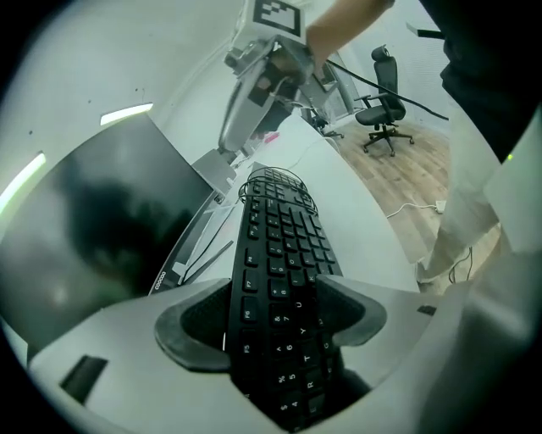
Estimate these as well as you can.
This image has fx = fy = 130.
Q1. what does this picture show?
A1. It's a wrist-camera style view of a gripper at a black keyboard over a white desk, next to a monitor in an office-like room.

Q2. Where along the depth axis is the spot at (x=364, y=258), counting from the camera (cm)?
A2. 13.3 cm

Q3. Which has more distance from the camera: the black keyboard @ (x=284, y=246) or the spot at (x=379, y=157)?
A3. the spot at (x=379, y=157)

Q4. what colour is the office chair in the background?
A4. The office chair is black.

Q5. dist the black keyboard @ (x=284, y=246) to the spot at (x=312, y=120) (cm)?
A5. 141.5 cm

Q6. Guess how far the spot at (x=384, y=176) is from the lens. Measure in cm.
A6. 110.1 cm

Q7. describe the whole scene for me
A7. A gripper is positioned around a black keyboard above a white desk, with a dark monitor on the left. Another device with a square black-and-white marker on it is near the far end of the keyboard, with someone's arm beside it. An office chair stands on a wood-look floor in the background.

